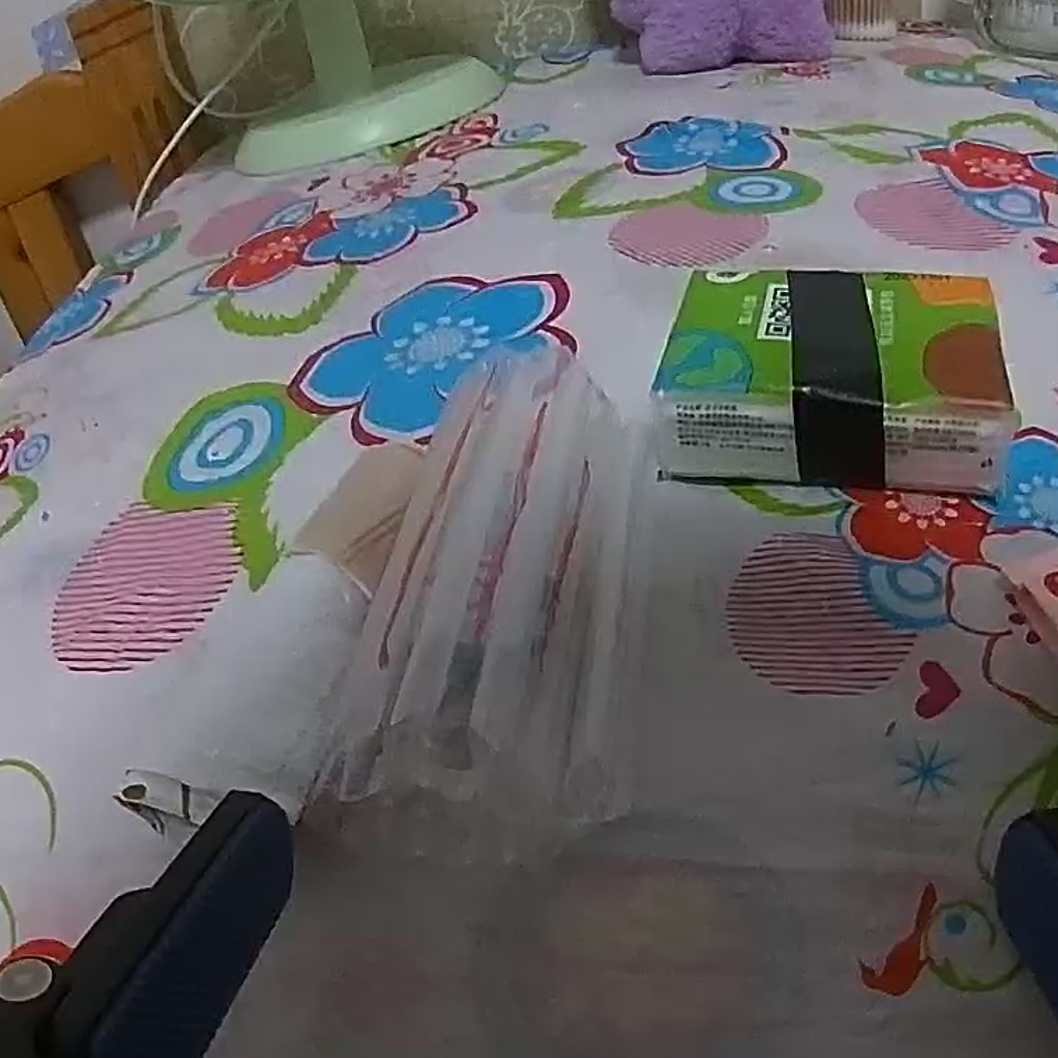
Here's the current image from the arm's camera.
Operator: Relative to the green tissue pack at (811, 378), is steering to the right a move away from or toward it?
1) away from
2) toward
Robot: 2
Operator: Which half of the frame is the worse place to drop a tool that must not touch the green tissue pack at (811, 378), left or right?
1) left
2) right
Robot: 2
